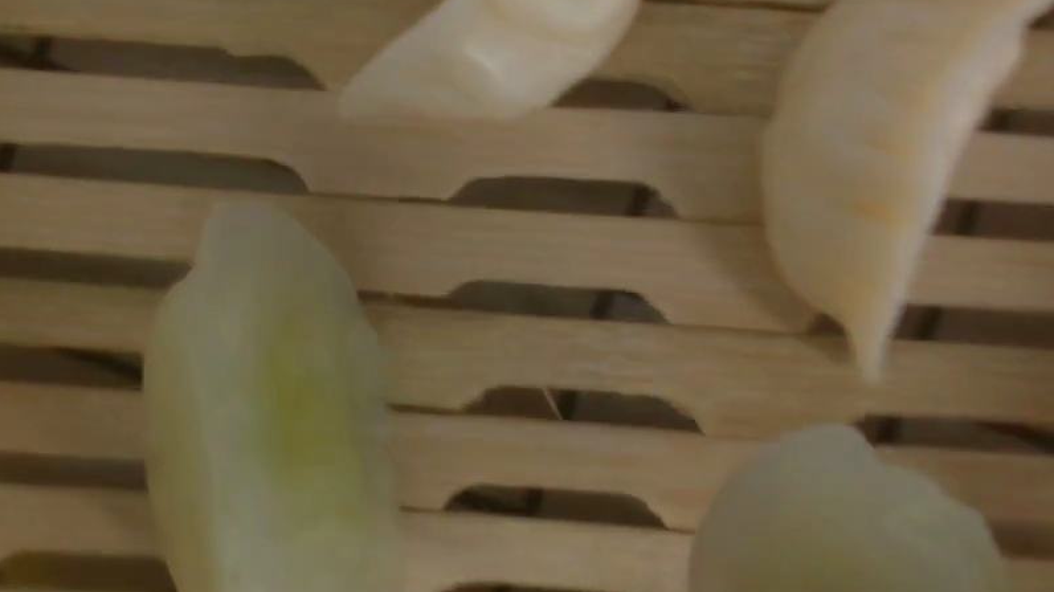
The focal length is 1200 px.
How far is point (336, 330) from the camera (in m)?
0.155
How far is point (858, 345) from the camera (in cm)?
15.6
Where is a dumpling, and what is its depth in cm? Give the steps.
Pixel: (902, 64)
Edge pixels: (793, 59), (961, 153)
Apparent span = √((961 - 793)² + (153 - 59)²) = 193 px
True span ≈ 2.4 cm
Distance = focal length × true span / apparent span = 1200 × 2.4 / 193 = 14.9 cm
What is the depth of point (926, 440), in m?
0.163
